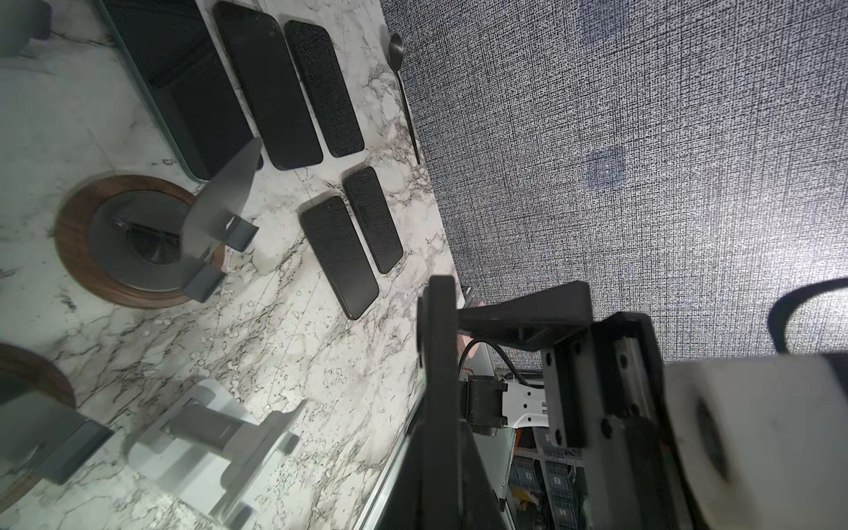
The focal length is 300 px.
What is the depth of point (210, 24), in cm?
27.5
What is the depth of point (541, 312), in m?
0.149
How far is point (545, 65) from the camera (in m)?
0.538
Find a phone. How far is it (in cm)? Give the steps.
Location: (363, 190)
Endpoints: (356, 172), (394, 264)
Span in the image = sqrt((394 - 356)**2 + (264 - 172)**2) = 100 px
Physical span ~ 14.5 cm
Distance = focal length * physical span / span in the image = 300 * 14.5 / 100 = 43.5 cm
